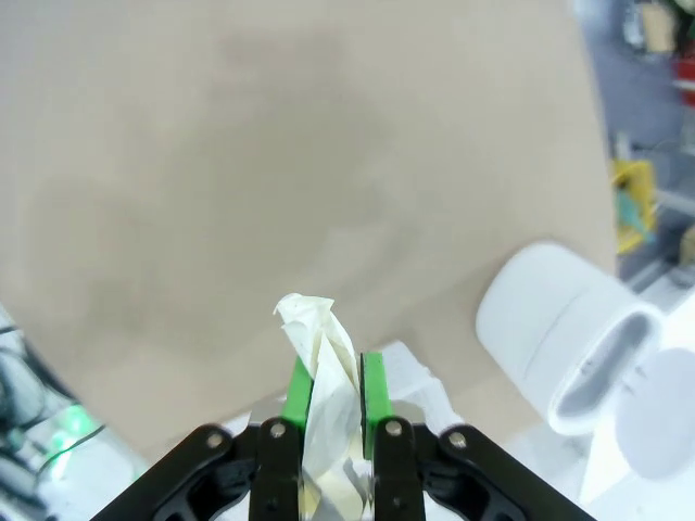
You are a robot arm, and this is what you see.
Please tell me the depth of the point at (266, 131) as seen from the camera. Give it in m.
0.265 m

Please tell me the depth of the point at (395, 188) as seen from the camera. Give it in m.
0.305 m

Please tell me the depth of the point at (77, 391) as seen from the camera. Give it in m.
0.316 m

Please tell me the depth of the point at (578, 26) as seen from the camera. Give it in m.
0.270 m

